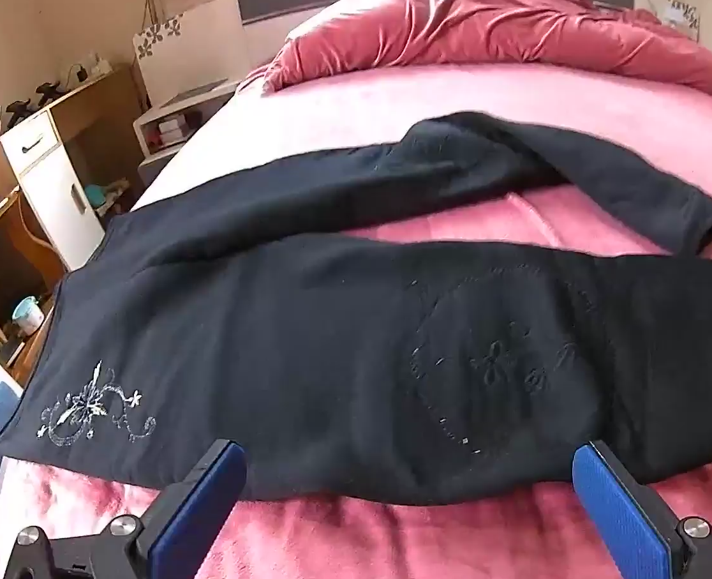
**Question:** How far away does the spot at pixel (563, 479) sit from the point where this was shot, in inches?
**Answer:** 6.4 inches.

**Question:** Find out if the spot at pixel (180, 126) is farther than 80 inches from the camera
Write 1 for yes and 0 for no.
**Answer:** 0

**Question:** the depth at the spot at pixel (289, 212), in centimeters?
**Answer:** 33.8 centimeters.

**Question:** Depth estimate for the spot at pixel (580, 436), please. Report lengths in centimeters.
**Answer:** 17.1 centimeters.

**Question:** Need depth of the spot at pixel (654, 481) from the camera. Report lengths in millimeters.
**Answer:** 147 millimeters.

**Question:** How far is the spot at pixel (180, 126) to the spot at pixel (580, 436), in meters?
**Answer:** 1.757 meters.

